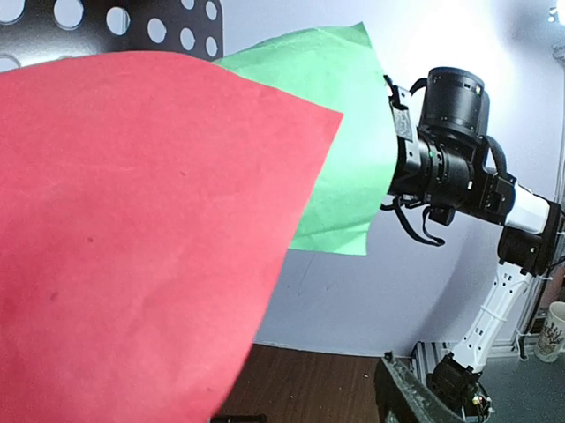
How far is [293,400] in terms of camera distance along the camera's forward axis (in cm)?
54.6

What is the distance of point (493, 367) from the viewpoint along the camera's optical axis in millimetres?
538

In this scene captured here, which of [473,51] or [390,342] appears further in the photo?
[390,342]

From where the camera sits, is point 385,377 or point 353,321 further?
point 353,321

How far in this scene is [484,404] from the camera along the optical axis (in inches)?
17.84

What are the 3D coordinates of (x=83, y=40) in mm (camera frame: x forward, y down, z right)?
(132, -113, -131)

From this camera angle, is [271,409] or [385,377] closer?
[385,377]

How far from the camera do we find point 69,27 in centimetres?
11.9

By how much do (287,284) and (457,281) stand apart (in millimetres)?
417

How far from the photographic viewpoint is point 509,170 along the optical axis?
49.7cm

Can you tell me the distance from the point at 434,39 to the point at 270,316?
759 mm

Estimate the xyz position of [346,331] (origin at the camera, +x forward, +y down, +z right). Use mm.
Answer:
(721, 288, 143)

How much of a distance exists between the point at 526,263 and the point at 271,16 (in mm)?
655

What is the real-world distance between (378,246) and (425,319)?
0.239 m

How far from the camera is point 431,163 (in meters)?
0.209

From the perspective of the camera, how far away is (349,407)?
518 millimetres

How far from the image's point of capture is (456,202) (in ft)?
0.787

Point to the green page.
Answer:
(342, 134)
